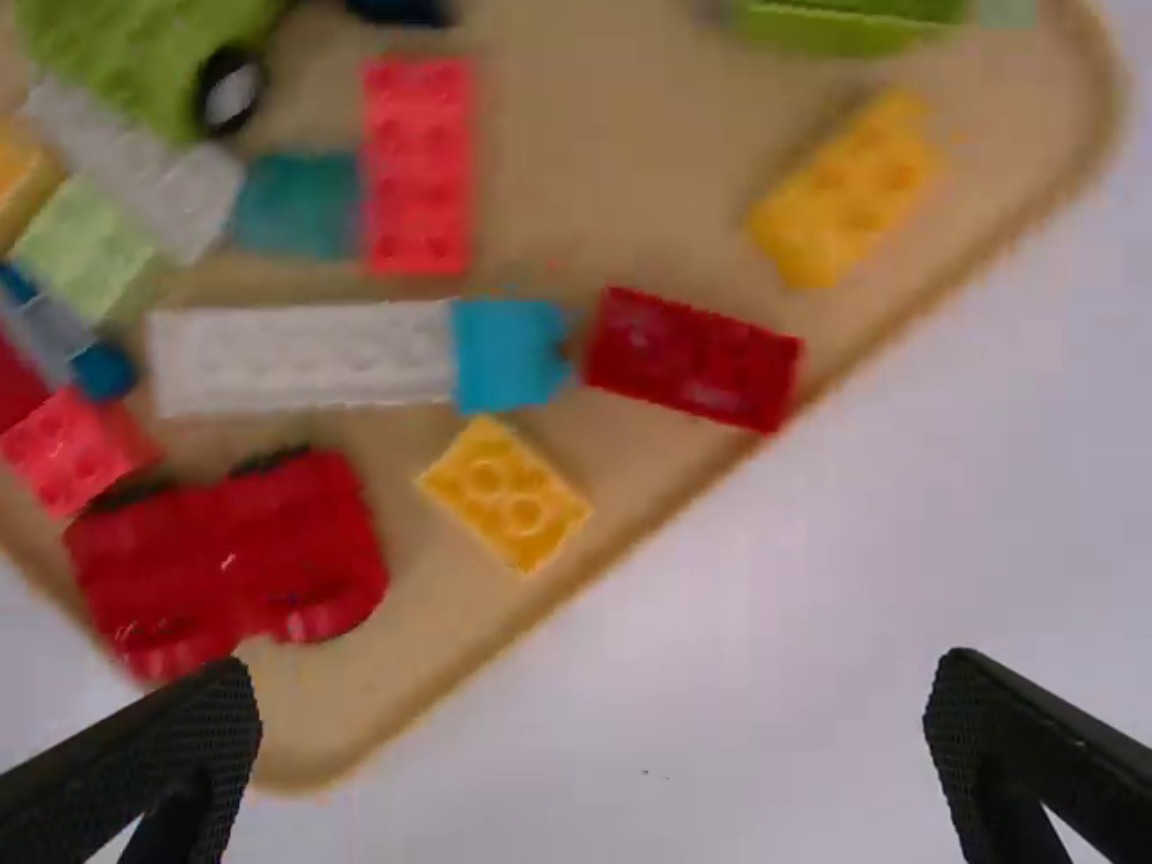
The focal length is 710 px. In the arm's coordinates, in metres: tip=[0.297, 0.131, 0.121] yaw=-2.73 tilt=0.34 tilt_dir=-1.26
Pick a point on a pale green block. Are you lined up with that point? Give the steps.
Pale green block: at (81, 251)
Spot straight below the gripper: (580, 495)
Error right in the image ≈ -0.153 m
Error up in the image ≈ 0.078 m
Image right, in the arm's axes = (cos(yaw), sin(yaw)) = (cos(-2.73), sin(-2.73)) = (-0.916, -0.400)
Image up, in the arm's axes = (-sin(yaw), cos(yaw)) = (0.400, -0.916)
Move = error right × image right + error up × image up = -0.153 × (-0.916, -0.400) + 0.078 × (0.400, -0.916) = (0.171, -0.010) m
Target = tip + move = (0.297, 0.131) + (0.171, -0.010) = (0.468, 0.121) m
Distance to move = √(0.171² + (-0.010)²) = 0.171 m
Lined up (within 0.02 m)? 0.171 ≥ 0.02, so no
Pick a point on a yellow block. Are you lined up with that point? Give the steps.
Yellow block: at (490, 481)
Spot straight below the gripper: (580, 495)
Error right in the image ≈ -0.029 m
Error up in the image ≈ 0.004 m
Image right, in the arm's axes = (cos(yaw), sin(yaw)) = (cos(-2.73), sin(-2.73)) = (-0.916, -0.400)
Image up, in the arm's axes = (-sin(yaw), cos(yaw)) = (0.400, -0.916)
Move = error right × image right + error up × image up = -0.029 × (-0.916, -0.400) + 0.004 × (0.400, -0.916) = (0.028, 0.008) m
Target = tip + move = (0.297, 0.131) + (0.028, 0.008) = (0.325, 0.139) m
Distance to move = √(0.028² + 0.008²) = 0.029 m
Lined up (within 0.02 m)? 0.029 ≥ 0.02, so no
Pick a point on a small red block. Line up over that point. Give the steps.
Small red block: at (74, 445)
Spot straight below the gripper: (580, 495)
Error right in the image ≈ -0.159 m
Error up in the image ≈ 0.017 m
Image right, in the arm's axes = (cos(yaw), sin(yaw)) = (cos(-2.73), sin(-2.73)) = (-0.916, -0.400)
Image up, in the arm's axes = (-sin(yaw), cos(yaw)) = (0.400, -0.916)
Move = error right × image right + error up × image up = -0.159 × (-0.916, -0.400) + 0.017 × (0.400, -0.916) = (0.152, 0.048) m
Target = tip + move = (0.297, 0.131) + (0.152, 0.048) = (0.449, 0.179) m
Distance to move = √(0.152² + 0.048²) = 0.159 m
Lined up before the move (within 0.02 m)? 0.159 ≥ 0.02, so no
